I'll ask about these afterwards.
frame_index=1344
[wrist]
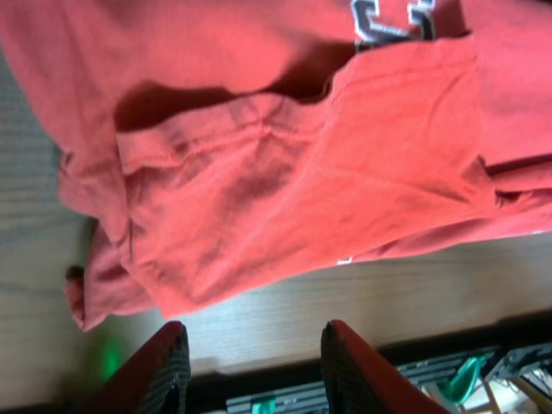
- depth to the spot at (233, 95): 6.8 in
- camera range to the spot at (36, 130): 6.4 in
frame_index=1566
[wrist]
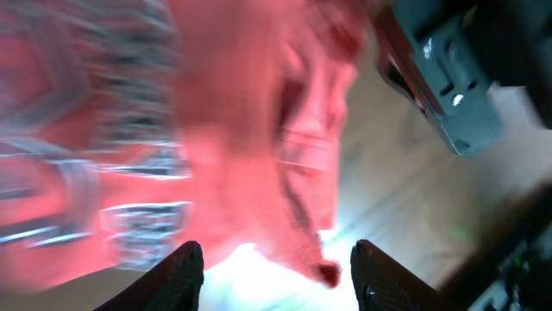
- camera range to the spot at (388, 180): 10.6 in
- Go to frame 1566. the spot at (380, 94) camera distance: 10.0 in
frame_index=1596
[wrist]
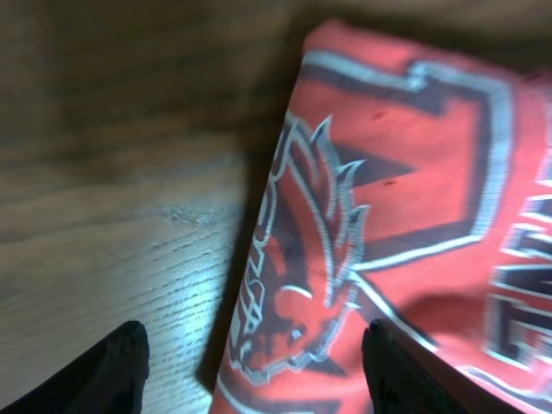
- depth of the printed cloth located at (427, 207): 4.9 in
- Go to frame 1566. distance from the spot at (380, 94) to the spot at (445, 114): 6.3 in
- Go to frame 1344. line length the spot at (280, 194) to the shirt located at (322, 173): 1.2 in
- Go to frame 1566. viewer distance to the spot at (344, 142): 10.0 in
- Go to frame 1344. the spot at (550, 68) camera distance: 8.3 in
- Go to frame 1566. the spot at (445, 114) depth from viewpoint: 4.1 in
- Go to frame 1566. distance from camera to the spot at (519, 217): 12.8 in
